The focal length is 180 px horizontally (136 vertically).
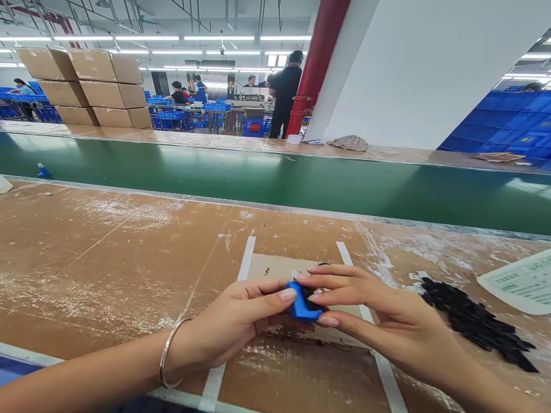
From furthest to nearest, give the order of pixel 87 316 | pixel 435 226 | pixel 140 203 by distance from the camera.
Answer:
pixel 435 226
pixel 140 203
pixel 87 316

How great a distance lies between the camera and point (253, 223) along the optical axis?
1.359ft

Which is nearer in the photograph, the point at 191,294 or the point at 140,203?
the point at 191,294

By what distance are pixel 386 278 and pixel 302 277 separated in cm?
24.1

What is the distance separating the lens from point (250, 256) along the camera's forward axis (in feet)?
1.08

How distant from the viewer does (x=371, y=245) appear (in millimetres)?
420

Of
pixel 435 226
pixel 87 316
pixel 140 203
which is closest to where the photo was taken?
pixel 87 316

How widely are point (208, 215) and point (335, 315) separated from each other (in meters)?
0.34

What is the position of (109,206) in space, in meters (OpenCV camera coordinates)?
(-0.415, 0.000, 0.382)

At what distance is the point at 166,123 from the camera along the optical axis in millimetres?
3599

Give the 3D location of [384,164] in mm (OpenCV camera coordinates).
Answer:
(655, -344, 1332)

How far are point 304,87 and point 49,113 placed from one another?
6.78 metres

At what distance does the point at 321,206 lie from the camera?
157.7cm

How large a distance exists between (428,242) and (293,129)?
1.89 meters

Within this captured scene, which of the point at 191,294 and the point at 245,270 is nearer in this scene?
the point at 191,294

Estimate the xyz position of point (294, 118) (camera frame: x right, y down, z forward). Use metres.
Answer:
(0.161, -1.128, 1.896)

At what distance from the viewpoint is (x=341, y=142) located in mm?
1239

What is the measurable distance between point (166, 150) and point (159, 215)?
6.996ft

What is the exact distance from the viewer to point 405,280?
1.166 ft

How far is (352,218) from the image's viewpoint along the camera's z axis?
20.04 inches

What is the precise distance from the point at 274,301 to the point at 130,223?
373 mm

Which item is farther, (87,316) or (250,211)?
(250,211)

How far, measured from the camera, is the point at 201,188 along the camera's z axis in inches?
72.47
